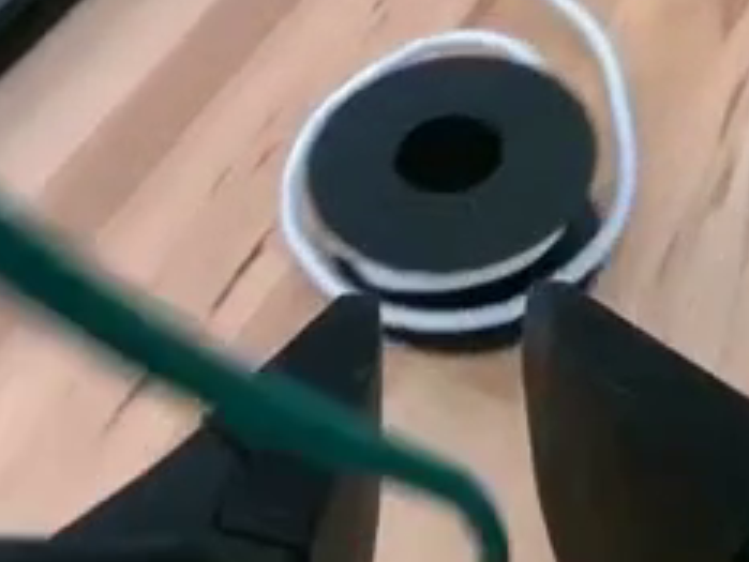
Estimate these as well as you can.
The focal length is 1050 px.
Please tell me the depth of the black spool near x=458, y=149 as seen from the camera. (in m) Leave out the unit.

0.251

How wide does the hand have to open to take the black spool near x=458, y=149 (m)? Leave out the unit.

0.063

